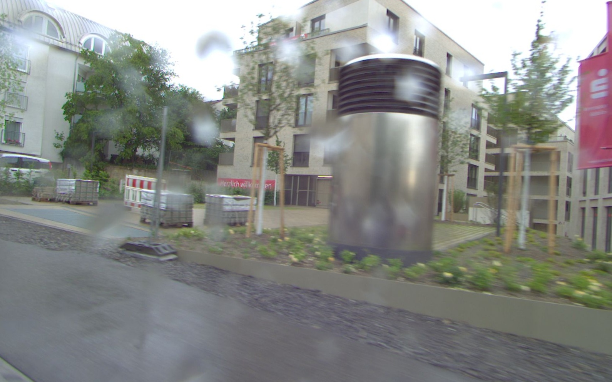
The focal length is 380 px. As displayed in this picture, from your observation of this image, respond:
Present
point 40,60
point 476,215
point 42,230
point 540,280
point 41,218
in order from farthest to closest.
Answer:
point 40,60, point 476,215, point 41,218, point 42,230, point 540,280

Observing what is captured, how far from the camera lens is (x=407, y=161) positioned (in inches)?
221

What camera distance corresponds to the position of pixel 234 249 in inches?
267

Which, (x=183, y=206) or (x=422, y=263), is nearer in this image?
(x=422, y=263)

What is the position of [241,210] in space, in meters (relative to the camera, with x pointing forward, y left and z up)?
(10.69, 1.80, -0.52)

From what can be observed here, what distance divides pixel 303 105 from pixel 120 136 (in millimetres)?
26634

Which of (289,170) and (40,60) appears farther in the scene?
(40,60)

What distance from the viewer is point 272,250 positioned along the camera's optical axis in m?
6.32

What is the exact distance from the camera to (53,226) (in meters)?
8.07

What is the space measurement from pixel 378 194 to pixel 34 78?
3476 centimetres

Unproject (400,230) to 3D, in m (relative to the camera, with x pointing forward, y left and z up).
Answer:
(5.60, -1.41, -0.57)

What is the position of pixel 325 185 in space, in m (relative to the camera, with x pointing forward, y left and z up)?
(26.79, -1.38, 0.39)

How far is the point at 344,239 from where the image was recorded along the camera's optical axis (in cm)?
590

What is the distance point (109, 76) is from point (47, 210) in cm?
2250

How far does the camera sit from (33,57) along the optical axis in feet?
100

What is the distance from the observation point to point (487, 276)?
4712 millimetres

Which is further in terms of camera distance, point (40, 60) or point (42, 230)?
point (40, 60)

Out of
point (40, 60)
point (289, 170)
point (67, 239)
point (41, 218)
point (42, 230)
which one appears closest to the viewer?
point (67, 239)

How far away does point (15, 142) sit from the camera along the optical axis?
2975cm

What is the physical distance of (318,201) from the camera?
88.5 ft

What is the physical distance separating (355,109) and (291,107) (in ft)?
5.97

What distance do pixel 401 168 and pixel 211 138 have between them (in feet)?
126

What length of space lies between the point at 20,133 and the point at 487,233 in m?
33.9
